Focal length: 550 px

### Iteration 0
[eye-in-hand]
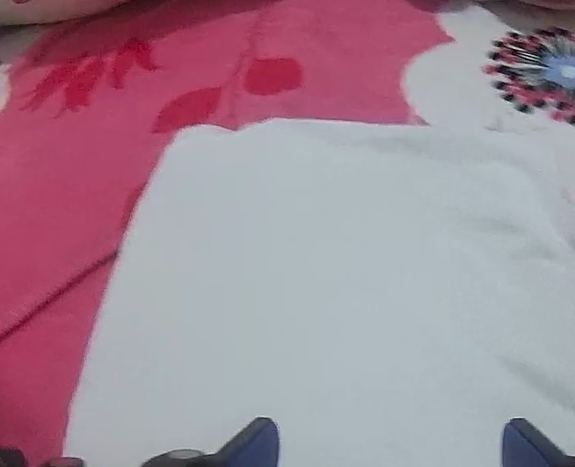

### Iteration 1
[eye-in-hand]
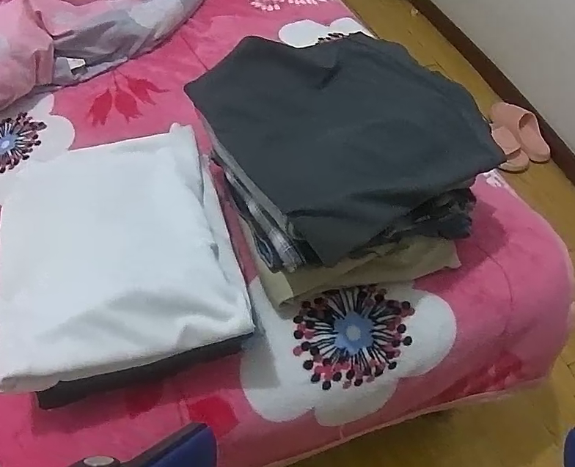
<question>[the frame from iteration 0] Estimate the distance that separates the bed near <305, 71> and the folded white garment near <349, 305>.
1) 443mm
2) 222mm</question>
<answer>2</answer>
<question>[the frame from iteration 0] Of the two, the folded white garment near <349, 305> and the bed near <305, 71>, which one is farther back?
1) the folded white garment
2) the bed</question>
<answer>2</answer>
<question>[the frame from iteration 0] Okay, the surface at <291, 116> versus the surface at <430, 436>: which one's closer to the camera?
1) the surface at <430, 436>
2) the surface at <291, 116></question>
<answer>1</answer>
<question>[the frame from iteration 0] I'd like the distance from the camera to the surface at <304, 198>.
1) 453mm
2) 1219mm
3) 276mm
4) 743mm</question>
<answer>3</answer>
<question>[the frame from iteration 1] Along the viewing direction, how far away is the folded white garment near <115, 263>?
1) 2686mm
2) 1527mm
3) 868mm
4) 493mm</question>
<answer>4</answer>
